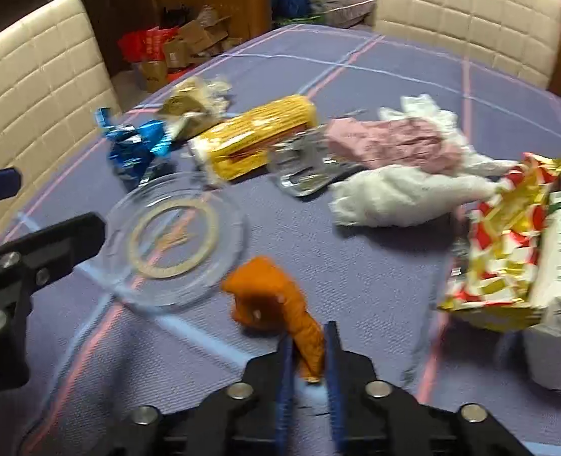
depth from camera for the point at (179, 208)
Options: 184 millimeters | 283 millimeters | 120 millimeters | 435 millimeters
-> 184 millimeters
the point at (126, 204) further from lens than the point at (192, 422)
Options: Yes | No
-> Yes
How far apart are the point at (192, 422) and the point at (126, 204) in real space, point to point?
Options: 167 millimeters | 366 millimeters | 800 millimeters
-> 167 millimeters
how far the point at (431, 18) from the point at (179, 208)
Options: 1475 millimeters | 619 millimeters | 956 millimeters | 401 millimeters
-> 619 millimeters
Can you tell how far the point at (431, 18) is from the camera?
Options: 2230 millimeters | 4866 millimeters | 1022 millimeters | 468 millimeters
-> 468 millimeters
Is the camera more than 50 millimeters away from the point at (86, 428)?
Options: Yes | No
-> Yes
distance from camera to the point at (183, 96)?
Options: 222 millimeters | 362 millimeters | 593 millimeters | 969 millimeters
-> 222 millimeters
